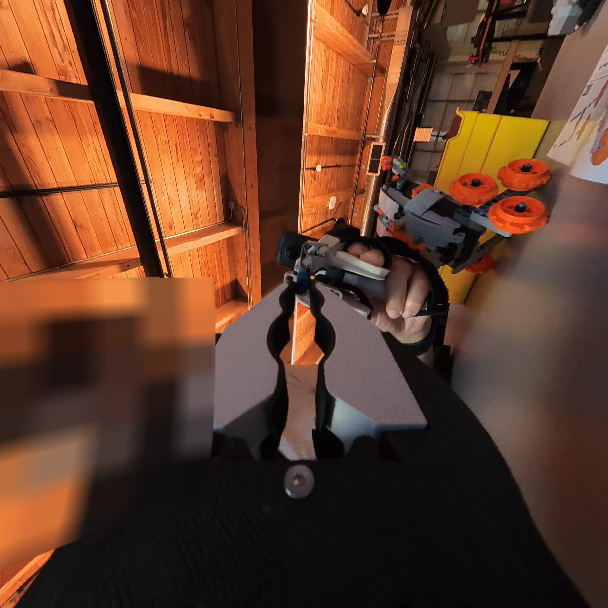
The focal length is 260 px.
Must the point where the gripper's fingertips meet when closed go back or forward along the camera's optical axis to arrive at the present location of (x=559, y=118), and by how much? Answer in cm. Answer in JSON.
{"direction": "forward", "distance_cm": 12.1}

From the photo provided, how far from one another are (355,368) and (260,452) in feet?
0.866

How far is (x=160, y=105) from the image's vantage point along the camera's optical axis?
215.0cm

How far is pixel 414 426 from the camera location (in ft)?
0.210

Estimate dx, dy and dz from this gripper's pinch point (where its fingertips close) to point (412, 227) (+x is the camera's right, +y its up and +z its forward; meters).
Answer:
(0.121, 0.071, 0.128)

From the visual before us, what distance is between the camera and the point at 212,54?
2.676 m

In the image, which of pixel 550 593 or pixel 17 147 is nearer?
pixel 550 593

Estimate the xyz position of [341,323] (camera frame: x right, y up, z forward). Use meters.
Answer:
(0.014, -0.008, 0.099)

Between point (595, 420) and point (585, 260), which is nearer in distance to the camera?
point (595, 420)

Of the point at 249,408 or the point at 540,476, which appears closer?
the point at 249,408

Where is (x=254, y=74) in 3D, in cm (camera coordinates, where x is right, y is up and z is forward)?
(-51.3, 235.8, 262.5)

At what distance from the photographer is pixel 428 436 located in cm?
6.2

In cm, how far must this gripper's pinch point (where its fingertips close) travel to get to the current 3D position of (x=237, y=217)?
373.1

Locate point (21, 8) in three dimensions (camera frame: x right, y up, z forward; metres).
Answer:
(-1.738, 1.816, 1.567)

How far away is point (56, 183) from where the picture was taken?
6.355 feet

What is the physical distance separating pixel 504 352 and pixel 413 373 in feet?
0.543

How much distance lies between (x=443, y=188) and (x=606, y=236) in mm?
293

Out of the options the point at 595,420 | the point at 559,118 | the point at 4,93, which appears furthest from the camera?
the point at 4,93

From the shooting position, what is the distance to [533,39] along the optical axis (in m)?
4.124

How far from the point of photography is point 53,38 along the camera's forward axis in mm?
1716

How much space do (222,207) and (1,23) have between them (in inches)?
82.14

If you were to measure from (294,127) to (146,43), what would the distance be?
138.7cm

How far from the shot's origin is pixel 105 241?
2353 millimetres

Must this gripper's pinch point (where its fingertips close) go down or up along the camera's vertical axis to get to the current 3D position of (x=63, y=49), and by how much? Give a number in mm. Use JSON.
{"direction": "up", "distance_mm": 1753}

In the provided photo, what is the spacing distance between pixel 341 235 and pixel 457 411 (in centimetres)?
17.8

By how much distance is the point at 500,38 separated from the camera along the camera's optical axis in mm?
4266

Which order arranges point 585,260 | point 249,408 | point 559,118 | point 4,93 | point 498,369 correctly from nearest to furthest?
point 249,408
point 585,260
point 498,369
point 559,118
point 4,93
